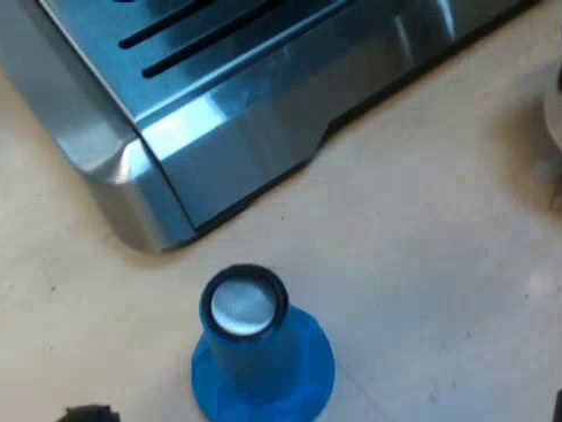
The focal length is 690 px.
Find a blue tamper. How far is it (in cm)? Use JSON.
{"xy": [261, 359], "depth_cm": 19.9}
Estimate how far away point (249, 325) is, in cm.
18.9
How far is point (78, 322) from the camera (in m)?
0.265
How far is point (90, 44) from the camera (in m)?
0.245
